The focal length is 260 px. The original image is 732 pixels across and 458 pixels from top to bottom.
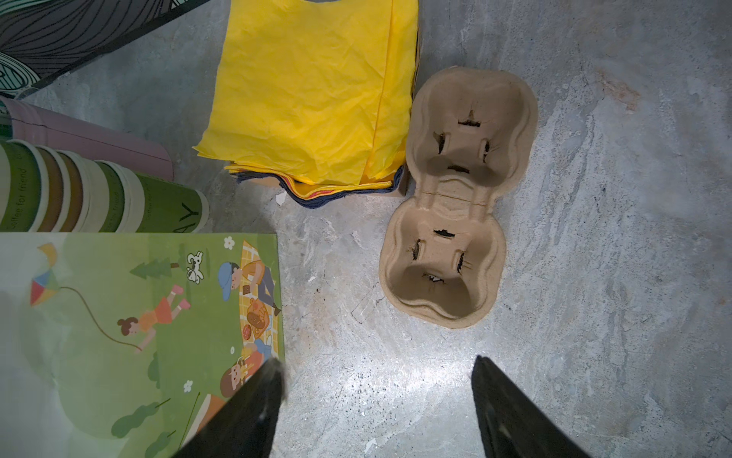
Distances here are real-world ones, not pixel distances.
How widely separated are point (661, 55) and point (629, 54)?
28 mm

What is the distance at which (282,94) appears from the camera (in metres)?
0.311

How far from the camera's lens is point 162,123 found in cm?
40.9

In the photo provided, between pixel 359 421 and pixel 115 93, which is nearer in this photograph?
pixel 359 421

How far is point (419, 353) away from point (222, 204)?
1.096ft

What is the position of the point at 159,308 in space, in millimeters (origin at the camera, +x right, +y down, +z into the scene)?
(-166, 60, 199)

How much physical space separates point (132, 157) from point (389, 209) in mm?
351

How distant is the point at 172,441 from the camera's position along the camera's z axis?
197mm

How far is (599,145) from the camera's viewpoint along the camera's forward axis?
27.3 cm

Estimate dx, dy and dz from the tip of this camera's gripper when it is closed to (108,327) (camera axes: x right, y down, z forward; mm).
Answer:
(-174, 11, 73)

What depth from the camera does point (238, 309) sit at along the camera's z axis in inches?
10.88

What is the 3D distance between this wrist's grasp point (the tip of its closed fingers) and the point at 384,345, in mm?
237

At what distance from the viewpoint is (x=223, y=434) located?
0.203 feet

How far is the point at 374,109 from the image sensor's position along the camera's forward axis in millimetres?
288

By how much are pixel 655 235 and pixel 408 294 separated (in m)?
0.257

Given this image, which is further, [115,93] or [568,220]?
[115,93]

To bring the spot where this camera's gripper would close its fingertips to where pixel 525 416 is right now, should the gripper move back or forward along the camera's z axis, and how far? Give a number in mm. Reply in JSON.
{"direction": "back", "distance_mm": 24}

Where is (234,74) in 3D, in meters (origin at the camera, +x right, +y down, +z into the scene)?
(-0.166, -0.170, 0.309)

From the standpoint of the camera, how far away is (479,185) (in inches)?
8.91

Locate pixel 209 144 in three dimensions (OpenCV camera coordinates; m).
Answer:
(-0.188, -0.087, 0.296)

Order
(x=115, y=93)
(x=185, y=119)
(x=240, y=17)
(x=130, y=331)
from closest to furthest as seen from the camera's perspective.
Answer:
(x=130, y=331) → (x=240, y=17) → (x=185, y=119) → (x=115, y=93)

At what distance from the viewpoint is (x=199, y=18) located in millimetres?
402

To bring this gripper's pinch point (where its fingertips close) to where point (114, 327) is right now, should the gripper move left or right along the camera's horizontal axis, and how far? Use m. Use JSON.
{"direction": "left", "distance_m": 0.173}

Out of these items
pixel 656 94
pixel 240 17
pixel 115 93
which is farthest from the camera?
pixel 115 93

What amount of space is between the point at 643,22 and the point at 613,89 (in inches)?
2.78

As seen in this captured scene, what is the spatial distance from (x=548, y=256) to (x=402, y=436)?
25.8cm
